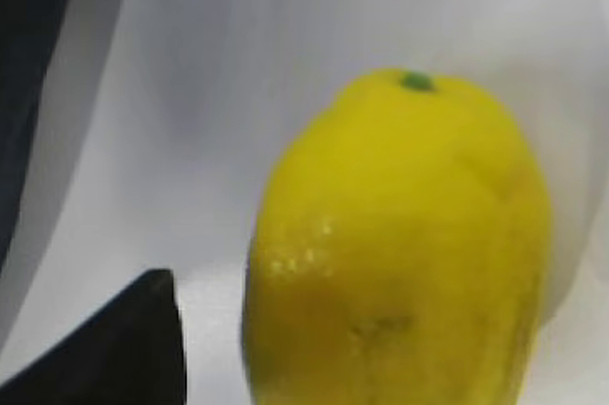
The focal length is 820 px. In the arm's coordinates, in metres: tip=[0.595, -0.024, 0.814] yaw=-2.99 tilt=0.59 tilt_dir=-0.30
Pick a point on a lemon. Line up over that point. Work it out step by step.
Lemon: pixel (399, 280)
Going straight down, the gripper lands at: (396, 323)
Error right in the picture ≈ 0.007 m
Error up in the picture ≈ 0.010 m
Picture right, in the arm's axes = (cos(yaw), sin(yaw)) = (cos(-2.99), sin(-2.99)) = (-0.989, -0.151)
Picture up, in the arm's axes = (-sin(yaw), cos(yaw)) = (0.151, -0.989)
Move = error right · picture right + error up · picture up = 0.007 · (-0.989, -0.151) + 0.010 · (0.151, -0.989) = (-0.005, -0.011) m
Target = tip + move = (0.595, -0.024) + (-0.005, -0.011) = (0.590, -0.035) m
Distance to move = √((-0.005)² + (-0.011)²) = 0.012 m
Lined up before moving (within 0.02 m)? 0.012 < 0.02, so yes
